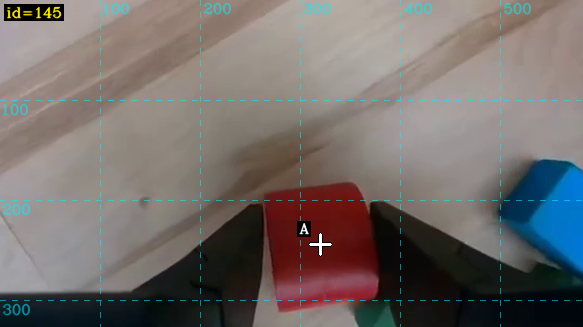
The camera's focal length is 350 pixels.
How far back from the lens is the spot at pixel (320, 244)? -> 3.6 inches
